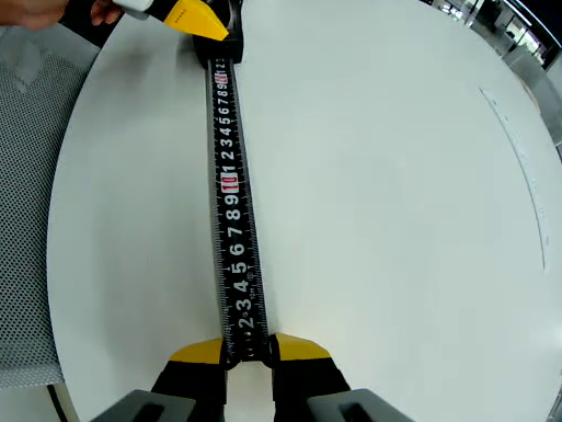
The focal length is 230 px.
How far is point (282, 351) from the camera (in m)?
0.088
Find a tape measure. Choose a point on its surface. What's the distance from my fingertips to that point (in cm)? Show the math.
Where the fingertips would meet: at (259, 334), depth ≈ 12.5 cm
Tape measure: at (242, 305), depth ≈ 10.8 cm
Ahead = object depth - fingertip depth = 10.8 - 12.5 = -1.7 cm
Right of the fingertips ≈ -0.9 cm
Down from the fingertips ≈ -2.5 cm
Straight-line distance = √(ahead² + right² + down²) = √((-1.7)² + (-0.9)² + (-2.5)²) = 3.2 cm
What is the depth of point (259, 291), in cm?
11.1
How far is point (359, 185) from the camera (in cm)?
14.3
